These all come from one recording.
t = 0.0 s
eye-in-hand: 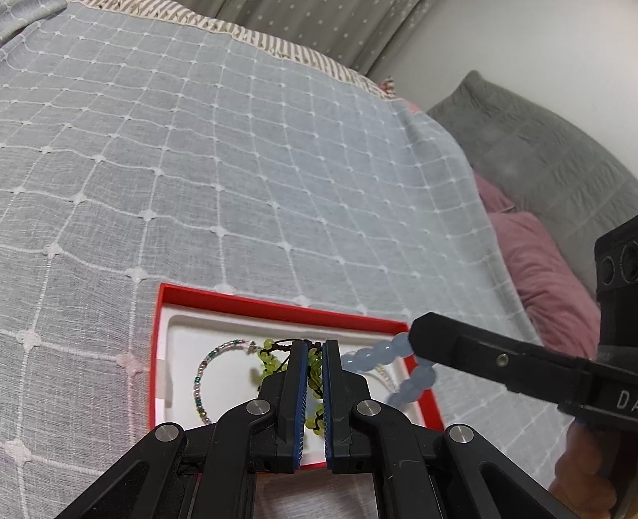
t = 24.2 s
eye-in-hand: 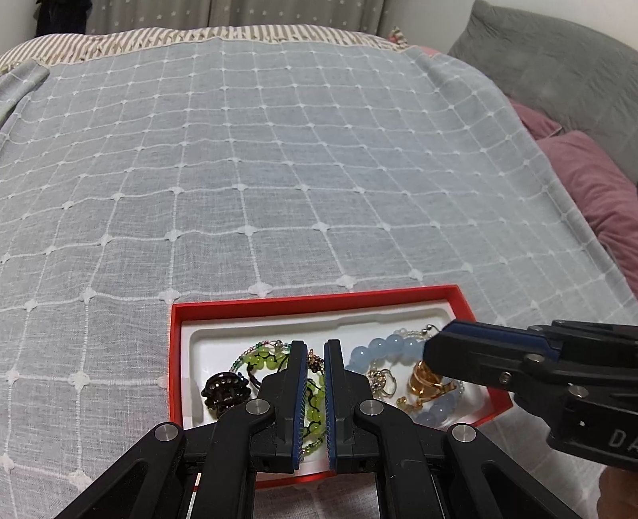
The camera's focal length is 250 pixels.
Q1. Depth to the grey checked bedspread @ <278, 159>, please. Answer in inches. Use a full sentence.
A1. Relative to the camera, the grey checked bedspread @ <278, 159> sits at a depth of 14.7in.

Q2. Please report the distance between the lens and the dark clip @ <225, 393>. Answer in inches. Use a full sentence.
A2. The dark clip @ <225, 393> has a depth from the camera of 4.6in.

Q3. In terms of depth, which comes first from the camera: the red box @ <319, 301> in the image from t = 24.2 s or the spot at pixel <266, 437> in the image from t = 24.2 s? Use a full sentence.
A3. The red box @ <319, 301> in the image from t = 24.2 s and the spot at pixel <266, 437> in the image from t = 24.2 s differ in depth, and the closer of them is the spot at pixel <266, 437> in the image from t = 24.2 s.

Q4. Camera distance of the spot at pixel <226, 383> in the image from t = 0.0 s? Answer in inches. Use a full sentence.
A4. The distance from the camera to the spot at pixel <226, 383> in the image from t = 0.0 s is 5.5in.

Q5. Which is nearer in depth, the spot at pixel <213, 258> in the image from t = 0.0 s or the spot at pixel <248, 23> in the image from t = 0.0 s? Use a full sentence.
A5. Looking at the spot at pixel <213, 258> in the image from t = 0.0 s and the spot at pixel <248, 23> in the image from t = 0.0 s, the camera sits closer to the spot at pixel <213, 258> in the image from t = 0.0 s.

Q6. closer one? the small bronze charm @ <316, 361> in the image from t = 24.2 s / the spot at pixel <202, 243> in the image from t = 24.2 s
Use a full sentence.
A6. When the small bronze charm @ <316, 361> in the image from t = 24.2 s and the spot at pixel <202, 243> in the image from t = 24.2 s are compared by distance to the camera, the closer is the small bronze charm @ <316, 361> in the image from t = 24.2 s.

